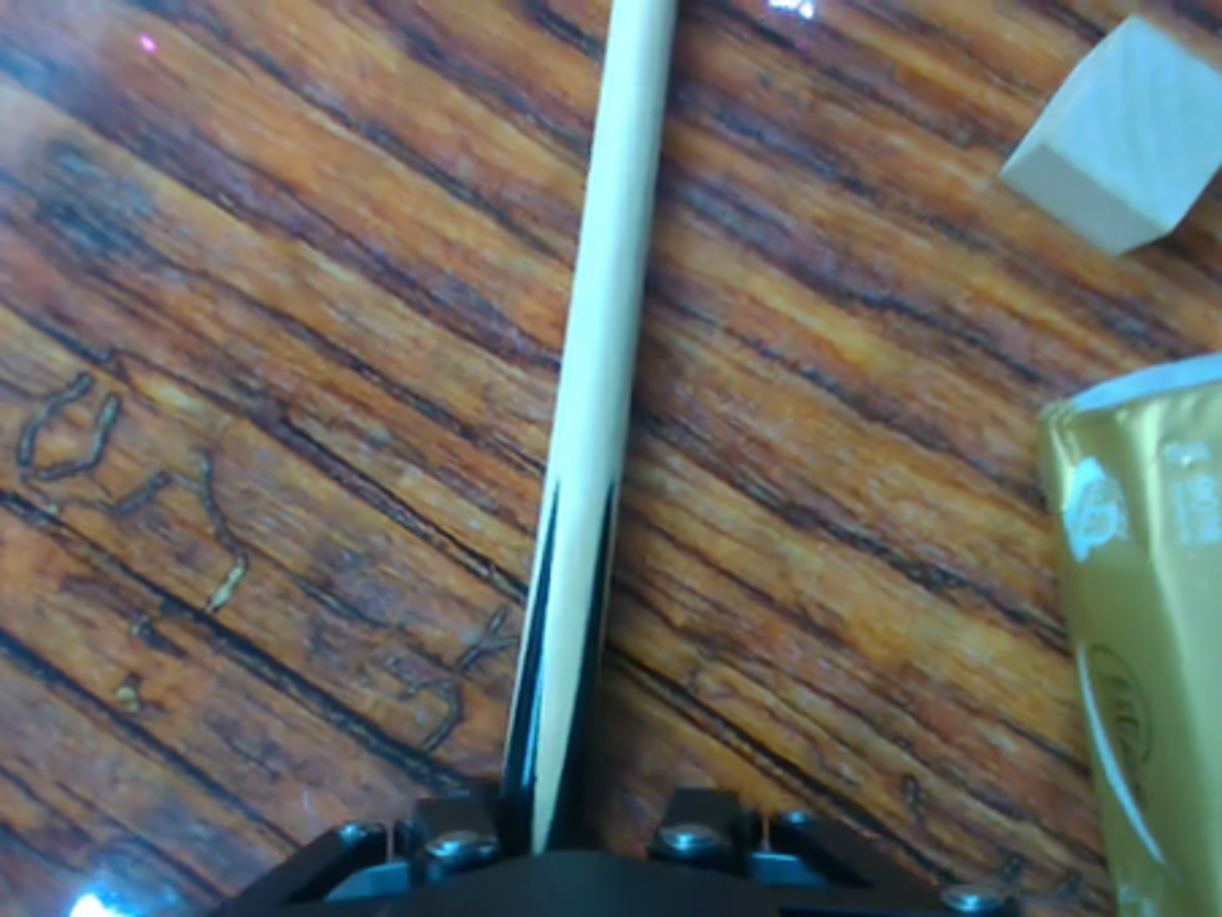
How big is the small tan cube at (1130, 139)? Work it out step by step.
Real size ≈ 3.2 cm
Opposite edges: (1061, 90), (1202, 190)
Size in pixels = √((1202 - 1061)² + (190 - 90)²) = 173 px
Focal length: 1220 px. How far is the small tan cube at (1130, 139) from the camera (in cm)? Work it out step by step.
Depth = focal length · real size / size in pixels = 1220 · 3.2 / 173 = 22.6 cm
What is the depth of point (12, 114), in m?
0.27
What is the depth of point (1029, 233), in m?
0.26
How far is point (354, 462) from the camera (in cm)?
26.6
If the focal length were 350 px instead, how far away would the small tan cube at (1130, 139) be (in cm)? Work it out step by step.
Depth = focal length · real size / size in pixels = 350 · 3.2 / 173 = 6.5 cm
